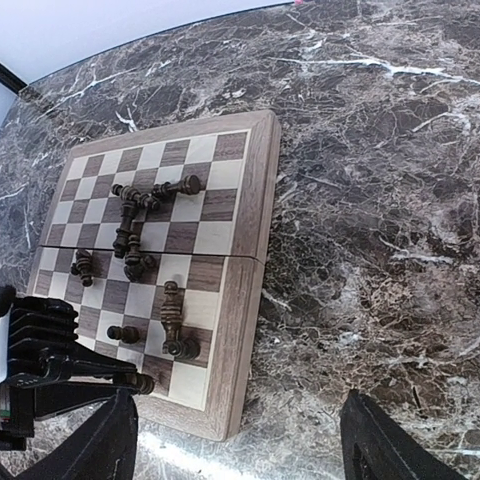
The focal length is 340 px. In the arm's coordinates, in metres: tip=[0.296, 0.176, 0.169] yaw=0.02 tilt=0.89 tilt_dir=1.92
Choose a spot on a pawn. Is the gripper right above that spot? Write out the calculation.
Pawn: pixel (188, 185)
Where the gripper would land: (320, 386)
Offset right in the image ≈ -0.093 m
Offset up in the image ≈ 0.165 m
Image right, in the arm's axes = (cos(yaw), sin(yaw)) = (cos(0.02), sin(0.02)) = (1.000, 0.020)
Image up, in the arm's axes = (-sin(yaw), cos(yaw)) = (-0.020, 1.000)
Move = offset right × image right + offset up × image up = -0.093 × (1.000, 0.020) + 0.165 × (-0.020, 1.000) = (-0.096, 0.163) m
Goal = tip + move = (0.296, 0.176) + (-0.096, 0.163) = (0.200, 0.339) m
Distance to move = √((-0.096)² + 0.163²) = 0.189 m
Lined up (within 0.02 m)? 0.189 ≥ 0.02, so no
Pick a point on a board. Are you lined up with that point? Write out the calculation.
Board: pixel (205, 239)
Where the gripper would land: (320, 386)
Offset right in the image ≈ -0.082 m
Offset up in the image ≈ 0.120 m
Image right, in the arm's axes = (cos(yaw), sin(yaw)) = (cos(0.02), sin(0.02)) = (1.000, 0.020)
Image up, in the arm's axes = (-sin(yaw), cos(yaw)) = (-0.020, 1.000)
Move = offset right × image right + offset up × image up = -0.082 × (1.000, 0.020) + 0.120 × (-0.020, 1.000) = (-0.084, 0.118) m
Goal = tip + move = (0.296, 0.176) + (-0.084, 0.118) = (0.212, 0.294) m
Distance to move = √((-0.084)² + 0.118²) = 0.145 m
Lined up (within 0.02 m)? 0.145 ≥ 0.02, so no
